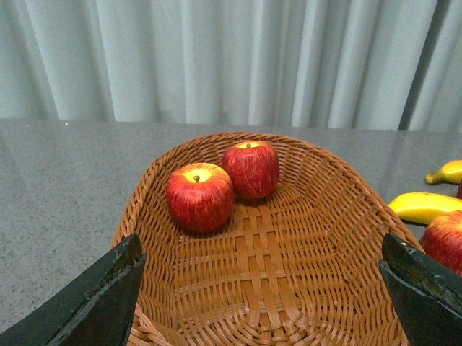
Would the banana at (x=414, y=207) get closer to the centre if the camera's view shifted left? no
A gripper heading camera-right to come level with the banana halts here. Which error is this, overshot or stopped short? stopped short
